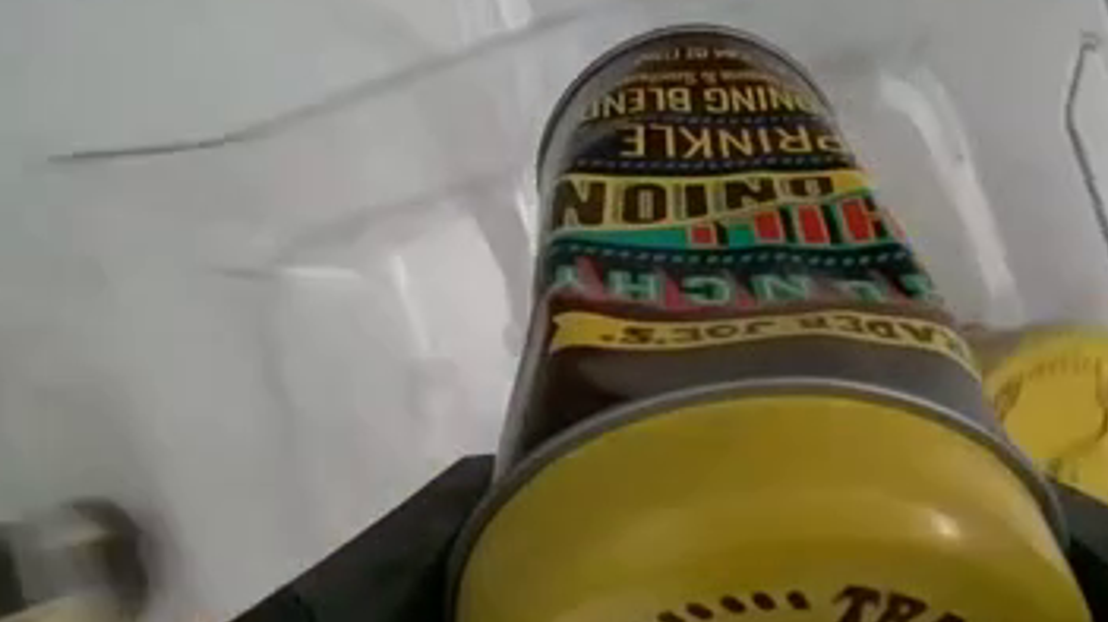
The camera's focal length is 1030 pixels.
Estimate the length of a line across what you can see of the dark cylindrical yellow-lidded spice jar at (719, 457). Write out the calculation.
True size: about 4.0 cm
Opposite edges: (497, 457), (1027, 457)
Size in the image = 1027 - 497 = 530 px
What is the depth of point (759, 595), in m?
0.067
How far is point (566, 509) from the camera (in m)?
0.071
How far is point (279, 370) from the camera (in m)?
0.350
